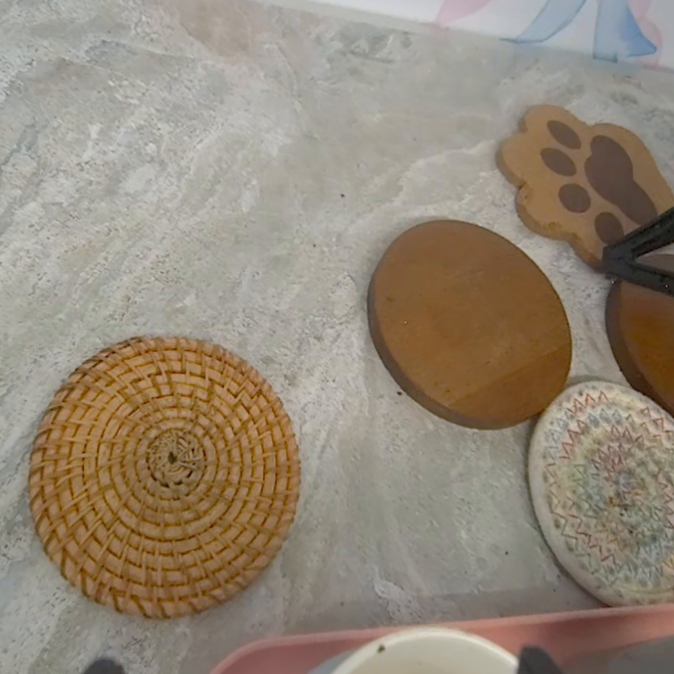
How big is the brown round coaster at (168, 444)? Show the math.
True span: about 10.5 cm
Opposite edges: (164, 338), (164, 617)
Apparent span = 617 - 338 = 279 px
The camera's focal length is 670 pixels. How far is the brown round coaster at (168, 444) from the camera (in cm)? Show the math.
Depth = focal length * true span / apparent span = 670 * 10.5 / 279 = 25.2 cm
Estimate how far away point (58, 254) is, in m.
0.31
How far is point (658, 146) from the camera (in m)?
0.47
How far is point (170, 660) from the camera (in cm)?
24.3
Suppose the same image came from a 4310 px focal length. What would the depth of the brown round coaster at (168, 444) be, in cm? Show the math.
Depth = focal length * true span / apparent span = 4310 * 10.5 / 279 = 162.2 cm
